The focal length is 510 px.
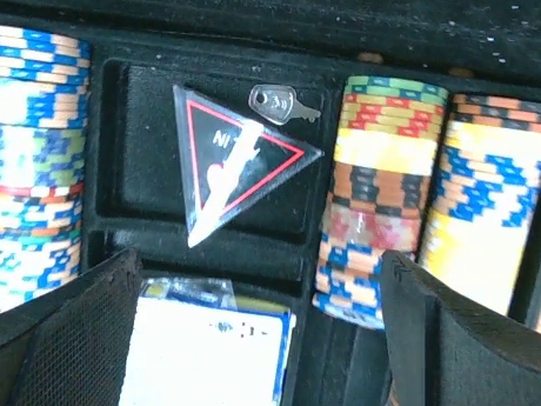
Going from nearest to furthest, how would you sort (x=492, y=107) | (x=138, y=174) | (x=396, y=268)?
(x=396, y=268) < (x=492, y=107) < (x=138, y=174)

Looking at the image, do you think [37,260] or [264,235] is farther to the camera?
[264,235]

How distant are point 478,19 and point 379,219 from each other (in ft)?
0.267

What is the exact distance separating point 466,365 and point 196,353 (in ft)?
0.555

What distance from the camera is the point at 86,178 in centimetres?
21.8

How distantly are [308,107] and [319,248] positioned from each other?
6.4cm

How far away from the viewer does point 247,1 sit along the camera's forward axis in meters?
0.183

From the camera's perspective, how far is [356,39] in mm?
188

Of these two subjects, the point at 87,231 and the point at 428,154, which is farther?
the point at 87,231

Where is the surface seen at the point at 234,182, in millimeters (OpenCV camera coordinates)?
(-15, -8, 211)

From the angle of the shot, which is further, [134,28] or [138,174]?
[138,174]

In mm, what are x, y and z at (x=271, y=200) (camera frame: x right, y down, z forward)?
(0, -1, 234)

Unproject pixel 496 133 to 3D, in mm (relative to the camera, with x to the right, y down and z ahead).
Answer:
(84, -26, 186)

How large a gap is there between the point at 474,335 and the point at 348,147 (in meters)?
0.120

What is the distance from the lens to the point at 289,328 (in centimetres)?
22.7

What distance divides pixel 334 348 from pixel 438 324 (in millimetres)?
163

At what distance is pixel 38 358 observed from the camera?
3.43 inches

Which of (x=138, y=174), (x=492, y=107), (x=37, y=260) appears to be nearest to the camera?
(x=492, y=107)

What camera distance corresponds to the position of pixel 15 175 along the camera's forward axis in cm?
19.7

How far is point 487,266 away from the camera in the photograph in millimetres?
197

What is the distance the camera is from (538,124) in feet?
0.601

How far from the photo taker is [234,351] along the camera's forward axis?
0.230m

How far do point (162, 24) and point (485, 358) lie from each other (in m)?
0.166
